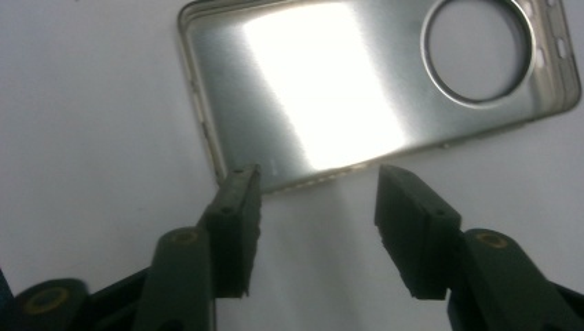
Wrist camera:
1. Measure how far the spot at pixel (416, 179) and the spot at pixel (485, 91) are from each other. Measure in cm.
Roughly 9.2 cm in a straight line.
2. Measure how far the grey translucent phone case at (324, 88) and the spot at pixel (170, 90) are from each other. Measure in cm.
Roughly 6.7 cm in a straight line.
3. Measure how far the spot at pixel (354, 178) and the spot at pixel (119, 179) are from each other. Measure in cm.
Roughly 10.2 cm in a straight line.
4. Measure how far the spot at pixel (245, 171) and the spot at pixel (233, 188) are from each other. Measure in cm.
Roughly 1.2 cm in a straight line.
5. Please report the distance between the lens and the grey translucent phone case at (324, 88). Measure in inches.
Estimated at 5.3 in.
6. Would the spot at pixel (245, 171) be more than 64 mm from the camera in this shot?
Yes
